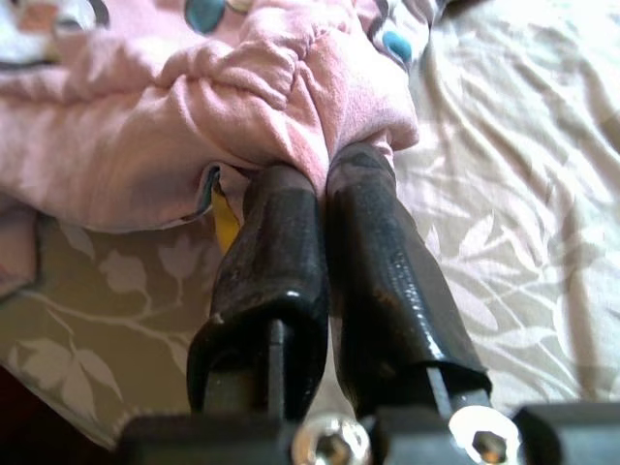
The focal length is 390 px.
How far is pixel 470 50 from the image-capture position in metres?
0.333

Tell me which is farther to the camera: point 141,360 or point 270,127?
point 141,360

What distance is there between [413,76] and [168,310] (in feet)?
0.864

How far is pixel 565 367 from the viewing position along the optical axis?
7.52 inches

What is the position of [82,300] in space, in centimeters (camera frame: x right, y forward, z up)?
(-13.9, 24.1, -4.5)

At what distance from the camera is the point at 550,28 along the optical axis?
342mm

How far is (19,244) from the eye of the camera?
24.0cm

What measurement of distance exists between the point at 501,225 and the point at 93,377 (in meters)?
0.262

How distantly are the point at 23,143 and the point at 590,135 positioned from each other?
358mm

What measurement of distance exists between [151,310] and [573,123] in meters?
0.320

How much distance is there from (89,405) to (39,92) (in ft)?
0.594

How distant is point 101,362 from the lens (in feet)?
0.737

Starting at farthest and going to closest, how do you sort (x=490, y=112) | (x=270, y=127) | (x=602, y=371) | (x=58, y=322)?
1. (x=490, y=112)
2. (x=58, y=322)
3. (x=602, y=371)
4. (x=270, y=127)

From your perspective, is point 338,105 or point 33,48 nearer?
point 338,105

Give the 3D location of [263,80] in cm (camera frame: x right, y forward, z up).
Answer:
(-1.0, 9.1, 3.5)

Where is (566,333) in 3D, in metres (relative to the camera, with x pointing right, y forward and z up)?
(0.137, 0.200, -0.055)

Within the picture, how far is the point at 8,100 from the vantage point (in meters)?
0.221

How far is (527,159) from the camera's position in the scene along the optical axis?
26.5cm

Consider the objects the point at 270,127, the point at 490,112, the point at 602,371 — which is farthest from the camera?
the point at 490,112

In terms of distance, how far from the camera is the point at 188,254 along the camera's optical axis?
0.246 metres

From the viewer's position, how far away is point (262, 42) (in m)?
0.093

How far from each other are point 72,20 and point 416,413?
12.44 inches
